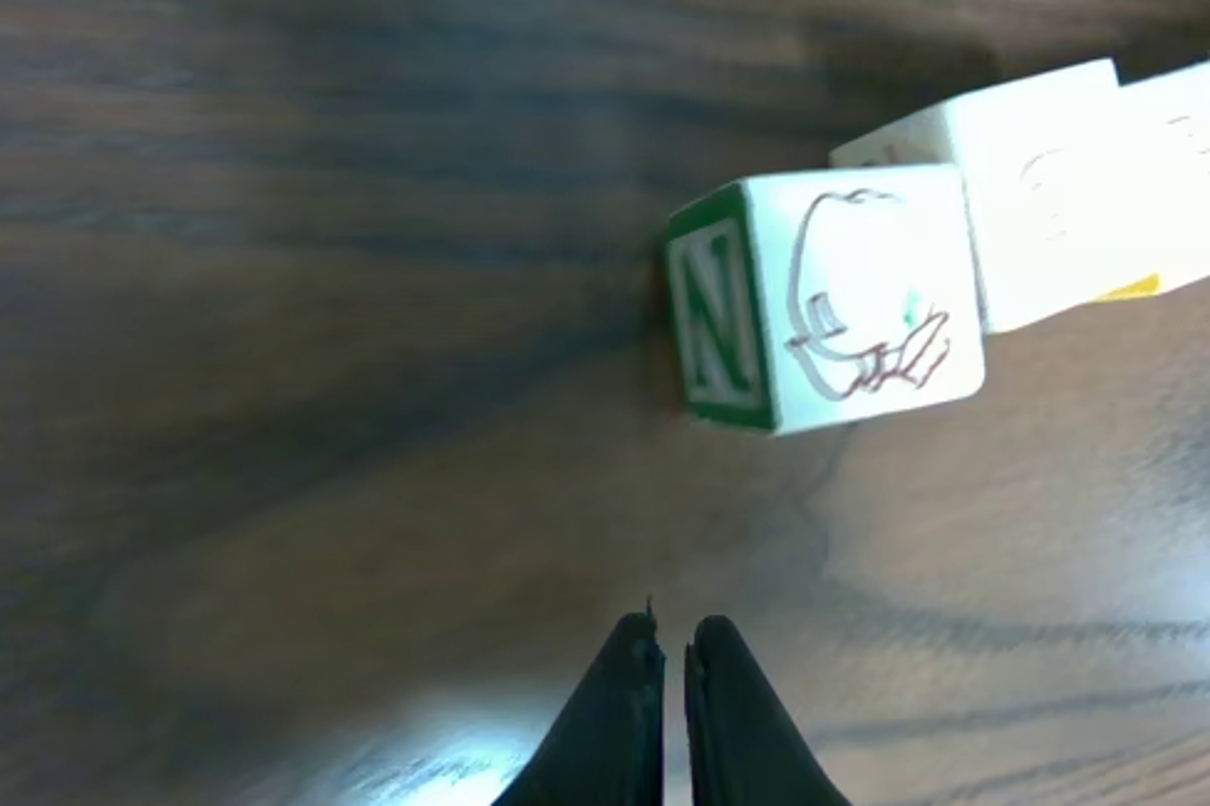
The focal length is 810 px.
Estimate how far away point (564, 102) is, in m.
0.112
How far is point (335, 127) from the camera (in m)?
0.101
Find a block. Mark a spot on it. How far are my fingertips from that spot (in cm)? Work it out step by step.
Where the fingertips would meet: at (668, 659), depth ≈ 9.5 cm
Block: at (821, 256), depth ≈ 9.2 cm
Forward = object depth − fingertip depth = 9.2 − 9.5 = -0.3 cm
Right of the fingertips ≈ 1.8 cm
Down from the fingertips ≈ -4.7 cm
Distance = √(forward² + right² + down²) = √((-0.3)² + 1.8² + (-4.7)²) = 5.0 cm
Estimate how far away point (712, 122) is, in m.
0.120
